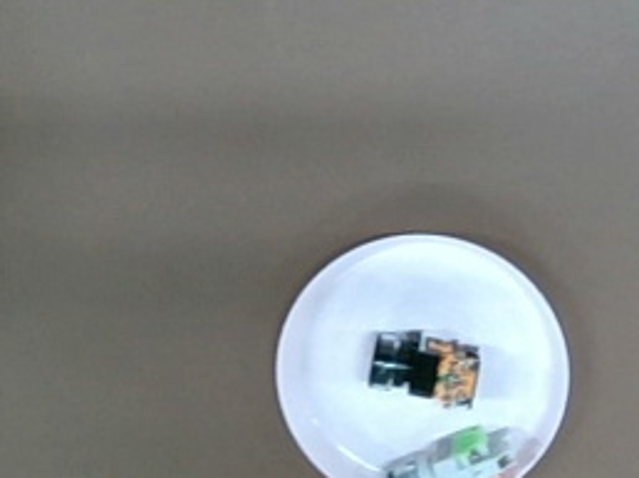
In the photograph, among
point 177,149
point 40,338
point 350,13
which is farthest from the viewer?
point 40,338

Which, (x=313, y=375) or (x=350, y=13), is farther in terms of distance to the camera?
(x=313, y=375)

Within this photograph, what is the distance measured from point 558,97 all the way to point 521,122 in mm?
28

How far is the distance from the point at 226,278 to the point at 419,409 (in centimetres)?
15.1

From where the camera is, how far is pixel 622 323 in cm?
59.9

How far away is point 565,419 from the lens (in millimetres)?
620

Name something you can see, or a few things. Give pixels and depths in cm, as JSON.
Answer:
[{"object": "switch", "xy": [429, 367], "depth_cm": 60.5}]

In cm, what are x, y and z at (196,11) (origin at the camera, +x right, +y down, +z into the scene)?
(-7.4, -14.1, 60.2)

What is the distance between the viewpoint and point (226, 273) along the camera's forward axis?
2.092ft

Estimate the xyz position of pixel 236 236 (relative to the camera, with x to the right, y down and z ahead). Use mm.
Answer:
(-51, -2, 631)

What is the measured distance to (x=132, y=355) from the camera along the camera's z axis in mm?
662

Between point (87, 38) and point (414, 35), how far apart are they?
0.203 m

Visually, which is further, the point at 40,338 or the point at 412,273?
the point at 40,338

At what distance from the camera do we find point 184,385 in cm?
66.0

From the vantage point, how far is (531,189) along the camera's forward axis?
59.0cm

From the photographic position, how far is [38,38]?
24.57 inches

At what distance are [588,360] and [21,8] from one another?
1.378 feet

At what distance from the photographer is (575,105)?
57.3 centimetres
